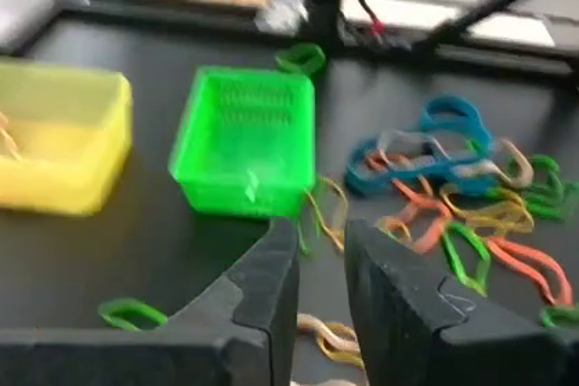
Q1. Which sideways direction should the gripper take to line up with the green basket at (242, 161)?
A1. left

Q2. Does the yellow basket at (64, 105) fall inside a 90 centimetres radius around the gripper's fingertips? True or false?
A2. true

